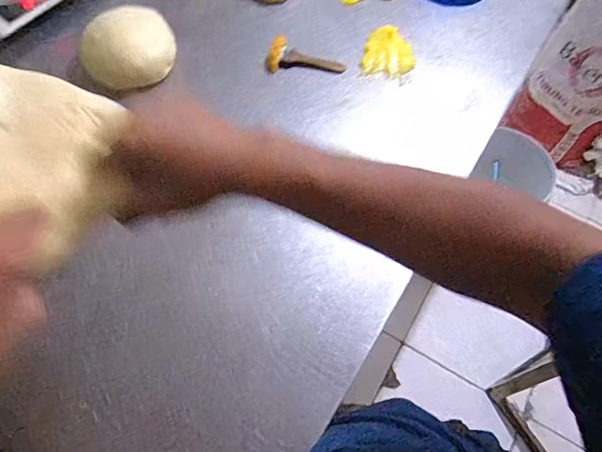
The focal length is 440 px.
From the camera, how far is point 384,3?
84.6 centimetres

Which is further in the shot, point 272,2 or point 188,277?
point 272,2

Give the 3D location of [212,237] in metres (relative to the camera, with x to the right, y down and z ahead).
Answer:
(-0.125, 0.016, 0.613)

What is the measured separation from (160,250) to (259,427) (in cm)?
26.5

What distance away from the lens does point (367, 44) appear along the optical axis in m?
0.80

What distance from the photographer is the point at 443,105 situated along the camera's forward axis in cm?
70.4

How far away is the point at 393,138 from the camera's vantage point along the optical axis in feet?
2.35

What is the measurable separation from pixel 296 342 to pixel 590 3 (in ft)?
4.77

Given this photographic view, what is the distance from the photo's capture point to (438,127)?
705mm

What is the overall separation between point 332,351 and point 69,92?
1.332 feet

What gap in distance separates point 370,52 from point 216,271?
1.594 feet

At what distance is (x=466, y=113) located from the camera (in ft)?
2.29

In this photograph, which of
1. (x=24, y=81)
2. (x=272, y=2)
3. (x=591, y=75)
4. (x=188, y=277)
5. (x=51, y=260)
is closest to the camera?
(x=51, y=260)

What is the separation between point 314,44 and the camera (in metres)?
0.81

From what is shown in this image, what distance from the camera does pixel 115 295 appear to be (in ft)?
1.83

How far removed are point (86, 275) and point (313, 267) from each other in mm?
296

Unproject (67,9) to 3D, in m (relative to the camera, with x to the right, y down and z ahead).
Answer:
(-0.429, -0.399, 0.800)

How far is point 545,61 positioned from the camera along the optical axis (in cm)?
149.9

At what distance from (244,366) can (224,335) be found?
47mm

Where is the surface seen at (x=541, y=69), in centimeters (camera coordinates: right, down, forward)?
(84.1, -54.7, 152.2)

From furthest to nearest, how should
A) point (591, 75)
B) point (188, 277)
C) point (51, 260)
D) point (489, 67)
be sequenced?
point (591, 75)
point (489, 67)
point (188, 277)
point (51, 260)

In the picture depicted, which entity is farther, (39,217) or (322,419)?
(322,419)

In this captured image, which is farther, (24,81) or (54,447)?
(54,447)
